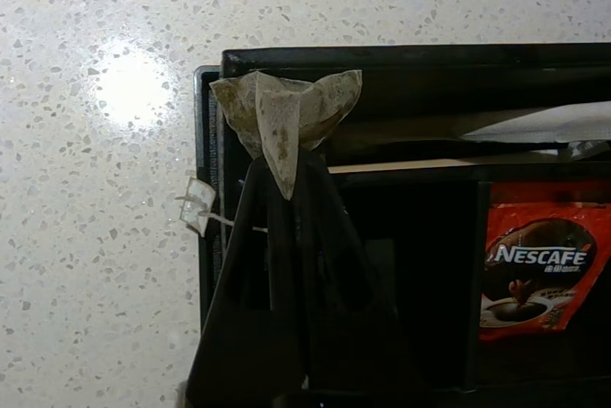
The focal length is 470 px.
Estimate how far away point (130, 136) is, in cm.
21.9
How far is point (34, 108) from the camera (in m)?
0.216
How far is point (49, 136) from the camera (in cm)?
21.6
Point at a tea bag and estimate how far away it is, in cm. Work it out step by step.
Pixel: (287, 113)
Edge pixels: (239, 76), (326, 137)
Apparent span = √((326 - 239)² + (137 - 76)²) = 106 px
True span ≈ 2.8 cm
Distance = focal length · true span / apparent span = 470 · 2.8 / 106 = 12.4 cm
